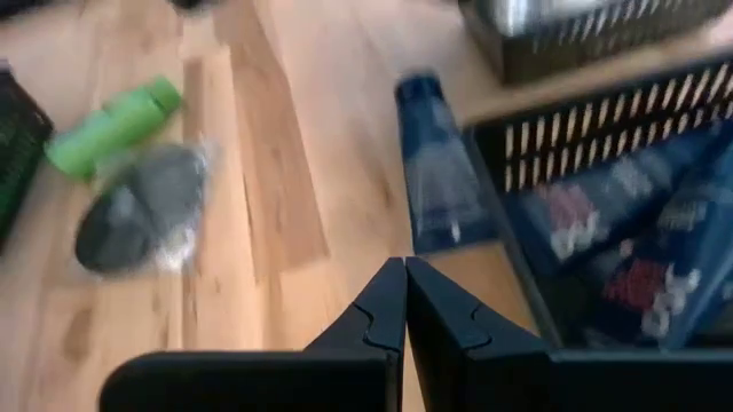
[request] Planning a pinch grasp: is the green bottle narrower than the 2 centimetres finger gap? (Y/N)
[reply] N
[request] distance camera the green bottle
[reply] ~27.0 centimetres
